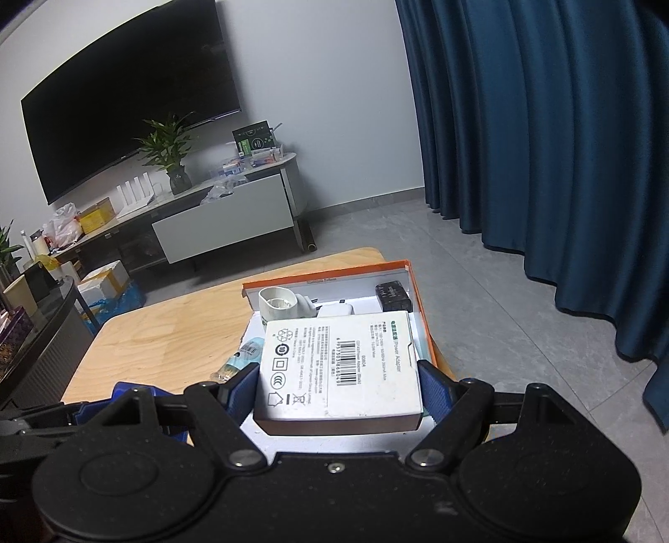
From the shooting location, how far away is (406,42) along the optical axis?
112.2cm

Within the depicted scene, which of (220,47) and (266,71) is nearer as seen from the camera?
(220,47)

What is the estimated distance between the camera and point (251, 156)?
4.372 feet

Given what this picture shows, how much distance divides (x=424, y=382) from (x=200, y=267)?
1653mm

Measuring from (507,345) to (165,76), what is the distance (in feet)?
5.994

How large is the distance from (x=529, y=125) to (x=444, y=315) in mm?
685

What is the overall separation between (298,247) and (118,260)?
0.950 m

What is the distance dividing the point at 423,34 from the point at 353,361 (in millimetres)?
1478

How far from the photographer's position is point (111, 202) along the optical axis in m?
1.408

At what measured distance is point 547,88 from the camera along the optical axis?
580 mm

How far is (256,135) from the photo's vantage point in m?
1.364

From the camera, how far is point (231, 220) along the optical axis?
47.74 inches

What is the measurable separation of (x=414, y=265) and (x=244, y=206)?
0.716m

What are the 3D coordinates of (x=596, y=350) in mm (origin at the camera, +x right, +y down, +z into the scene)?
(727, 157, 644)

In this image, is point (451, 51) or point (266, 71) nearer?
point (451, 51)

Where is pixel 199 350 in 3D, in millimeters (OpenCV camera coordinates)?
(-191, 78, 398)

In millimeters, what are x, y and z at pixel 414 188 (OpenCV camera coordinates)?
(444, -619, 1715)

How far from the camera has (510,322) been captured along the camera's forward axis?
32.63 inches

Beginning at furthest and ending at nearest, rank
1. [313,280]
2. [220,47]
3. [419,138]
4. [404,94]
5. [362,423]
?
[419,138] > [404,94] > [220,47] > [313,280] > [362,423]

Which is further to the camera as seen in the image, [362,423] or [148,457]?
[362,423]

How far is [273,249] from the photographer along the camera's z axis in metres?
1.562

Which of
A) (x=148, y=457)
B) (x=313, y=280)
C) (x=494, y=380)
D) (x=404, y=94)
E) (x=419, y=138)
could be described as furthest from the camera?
(x=419, y=138)

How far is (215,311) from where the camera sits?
0.472 metres
